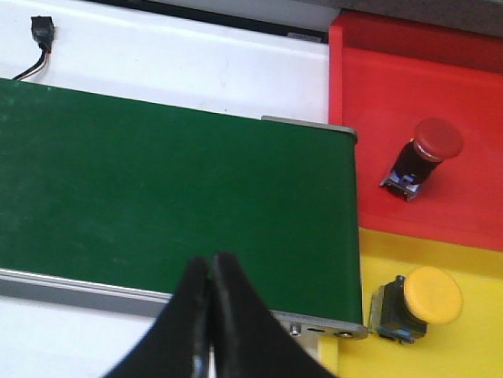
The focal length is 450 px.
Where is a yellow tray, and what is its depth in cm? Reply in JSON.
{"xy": [457, 361], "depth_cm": 34.4}
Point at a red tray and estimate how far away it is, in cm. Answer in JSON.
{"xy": [400, 73], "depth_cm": 49.5}
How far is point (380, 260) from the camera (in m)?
0.38
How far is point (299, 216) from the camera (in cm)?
32.0
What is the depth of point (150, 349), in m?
0.07
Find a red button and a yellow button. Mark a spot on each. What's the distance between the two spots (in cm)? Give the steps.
Red button: at (437, 137), depth ~ 35.8 cm
Yellow button: at (433, 296), depth ~ 29.1 cm
Gap in the image plane ~ 11.3 cm
Depth gap = 35.8 - 29.1 = 6.7 cm
Total distance = sqrt(gap in the image plane**2 + depth gap**2) = sqrt(11.3**2 + 6.7**2) = 13.1 cm
